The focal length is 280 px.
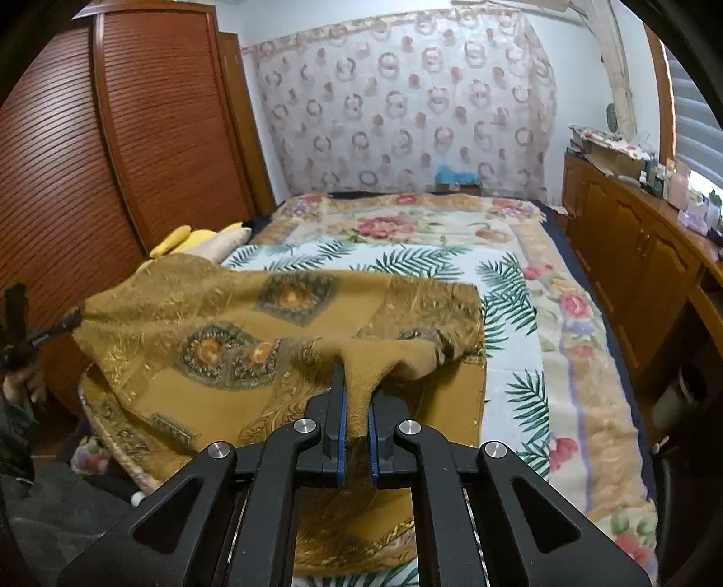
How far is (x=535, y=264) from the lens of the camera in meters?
0.80

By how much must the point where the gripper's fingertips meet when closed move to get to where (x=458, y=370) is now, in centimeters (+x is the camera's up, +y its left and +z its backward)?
(-3.0, -9.7, -11.3)

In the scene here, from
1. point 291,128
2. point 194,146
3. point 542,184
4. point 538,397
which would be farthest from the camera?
point 291,128

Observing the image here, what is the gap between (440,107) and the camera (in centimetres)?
156.2

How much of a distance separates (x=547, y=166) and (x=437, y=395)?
215.3 centimetres

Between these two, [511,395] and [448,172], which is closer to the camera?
[511,395]

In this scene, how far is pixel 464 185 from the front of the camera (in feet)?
5.53

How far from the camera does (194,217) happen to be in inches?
41.68

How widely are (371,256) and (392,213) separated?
0.93 m

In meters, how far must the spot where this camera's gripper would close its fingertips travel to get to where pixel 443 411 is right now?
0.12

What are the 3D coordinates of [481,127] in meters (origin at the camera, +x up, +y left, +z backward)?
(1.221, -0.899, -1.545)

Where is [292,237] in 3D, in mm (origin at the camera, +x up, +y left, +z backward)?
(280, 279, -1218)

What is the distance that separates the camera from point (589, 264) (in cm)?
127.4

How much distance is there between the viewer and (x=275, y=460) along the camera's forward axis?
0.06m

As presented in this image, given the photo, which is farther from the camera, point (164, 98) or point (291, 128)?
point (291, 128)

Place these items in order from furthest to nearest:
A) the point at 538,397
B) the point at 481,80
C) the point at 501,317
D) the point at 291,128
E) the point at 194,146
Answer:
the point at 291,128 > the point at 481,80 > the point at 194,146 > the point at 501,317 > the point at 538,397

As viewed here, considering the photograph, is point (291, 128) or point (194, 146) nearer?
point (194, 146)

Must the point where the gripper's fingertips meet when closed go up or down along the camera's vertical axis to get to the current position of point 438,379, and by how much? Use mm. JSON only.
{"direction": "down", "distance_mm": 35}

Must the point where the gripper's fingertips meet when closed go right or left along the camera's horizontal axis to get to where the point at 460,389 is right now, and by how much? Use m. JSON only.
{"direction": "right", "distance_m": 0.095}

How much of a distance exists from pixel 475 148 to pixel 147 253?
6.795ft

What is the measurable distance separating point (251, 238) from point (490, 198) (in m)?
1.21

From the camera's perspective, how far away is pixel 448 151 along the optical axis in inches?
68.89

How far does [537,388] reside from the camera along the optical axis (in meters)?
0.21

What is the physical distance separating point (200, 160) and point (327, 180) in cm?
128.3

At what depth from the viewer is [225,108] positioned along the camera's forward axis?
3.511ft

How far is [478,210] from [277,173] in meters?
1.79

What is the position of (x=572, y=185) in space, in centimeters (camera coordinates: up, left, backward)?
(81.3, -155.5, -139.8)
